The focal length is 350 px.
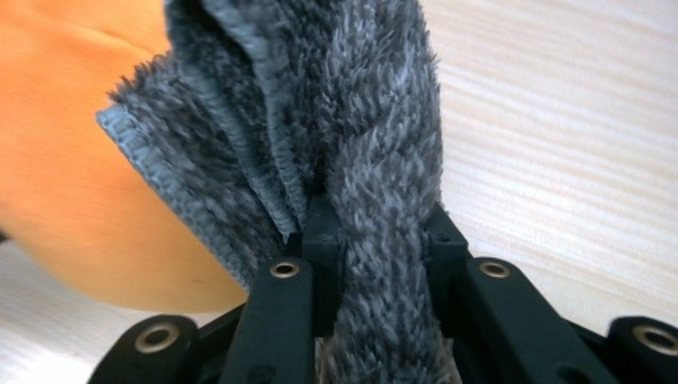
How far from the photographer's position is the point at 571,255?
0.176 meters

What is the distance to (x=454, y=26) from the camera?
0.806 feet

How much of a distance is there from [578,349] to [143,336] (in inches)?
2.67

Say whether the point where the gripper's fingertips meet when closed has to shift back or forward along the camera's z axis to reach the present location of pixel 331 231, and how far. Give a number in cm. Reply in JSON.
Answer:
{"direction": "back", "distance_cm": 3.4}

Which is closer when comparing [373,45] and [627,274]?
[373,45]

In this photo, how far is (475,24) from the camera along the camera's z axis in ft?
0.813

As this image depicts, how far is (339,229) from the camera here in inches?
3.16

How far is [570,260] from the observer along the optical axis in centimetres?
17.5

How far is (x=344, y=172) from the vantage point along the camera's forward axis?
8.3 centimetres

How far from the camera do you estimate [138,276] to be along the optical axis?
0.517 ft

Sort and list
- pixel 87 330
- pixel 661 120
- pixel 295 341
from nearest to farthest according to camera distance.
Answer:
pixel 295 341 < pixel 87 330 < pixel 661 120

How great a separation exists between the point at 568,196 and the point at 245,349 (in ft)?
0.654

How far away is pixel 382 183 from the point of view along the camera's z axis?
0.257ft

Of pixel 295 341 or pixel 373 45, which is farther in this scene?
pixel 373 45

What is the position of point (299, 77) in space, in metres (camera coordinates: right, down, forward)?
(-0.010, -0.029, 0.088)

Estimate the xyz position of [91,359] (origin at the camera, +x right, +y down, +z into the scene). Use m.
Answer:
(-0.106, 0.072, 0.148)

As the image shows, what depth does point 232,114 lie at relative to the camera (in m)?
0.087

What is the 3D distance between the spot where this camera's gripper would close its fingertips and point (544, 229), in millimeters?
122

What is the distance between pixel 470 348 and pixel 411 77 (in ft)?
0.196

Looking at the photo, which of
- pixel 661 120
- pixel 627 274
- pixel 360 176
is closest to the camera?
pixel 360 176

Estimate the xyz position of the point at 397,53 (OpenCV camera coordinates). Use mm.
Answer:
(14, -33, 82)

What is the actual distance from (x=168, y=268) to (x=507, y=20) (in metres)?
0.273

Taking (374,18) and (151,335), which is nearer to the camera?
(151,335)

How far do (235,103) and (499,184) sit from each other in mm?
156

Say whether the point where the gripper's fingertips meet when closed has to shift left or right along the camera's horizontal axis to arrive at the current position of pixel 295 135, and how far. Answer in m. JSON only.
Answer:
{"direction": "left", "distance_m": 0.020}

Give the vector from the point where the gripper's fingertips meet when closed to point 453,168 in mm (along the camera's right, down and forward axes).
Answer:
(56, -19, 83)

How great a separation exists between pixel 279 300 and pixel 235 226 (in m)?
0.041
